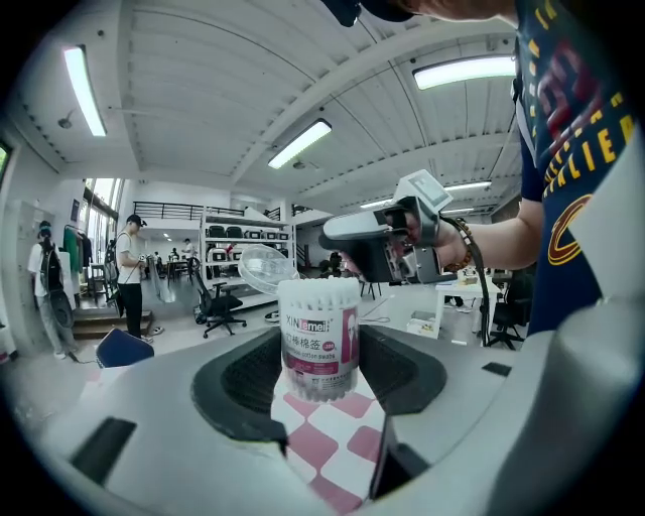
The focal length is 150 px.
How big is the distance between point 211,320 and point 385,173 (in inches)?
182.46

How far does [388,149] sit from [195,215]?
8.490m

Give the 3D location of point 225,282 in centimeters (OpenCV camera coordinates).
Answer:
(-164.1, 46.6, 234.9)

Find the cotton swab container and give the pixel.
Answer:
[318,338]

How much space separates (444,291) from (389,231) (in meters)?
1.570

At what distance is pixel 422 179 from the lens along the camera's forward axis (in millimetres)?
183

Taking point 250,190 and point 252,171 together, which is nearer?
point 252,171

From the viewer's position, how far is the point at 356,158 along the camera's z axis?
2.659 metres

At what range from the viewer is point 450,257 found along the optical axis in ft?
0.600

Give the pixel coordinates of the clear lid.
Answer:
(265, 267)

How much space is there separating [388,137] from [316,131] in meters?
1.306

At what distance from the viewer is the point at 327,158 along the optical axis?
104.86 inches

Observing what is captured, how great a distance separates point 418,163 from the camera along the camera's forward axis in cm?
260.0

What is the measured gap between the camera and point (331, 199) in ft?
16.058

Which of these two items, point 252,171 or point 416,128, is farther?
point 252,171

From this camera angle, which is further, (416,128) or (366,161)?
(366,161)

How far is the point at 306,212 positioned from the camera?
6.112m

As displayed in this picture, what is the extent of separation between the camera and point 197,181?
8.007ft

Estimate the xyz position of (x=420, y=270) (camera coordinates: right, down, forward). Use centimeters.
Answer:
(12.6, 1.9, 17.2)
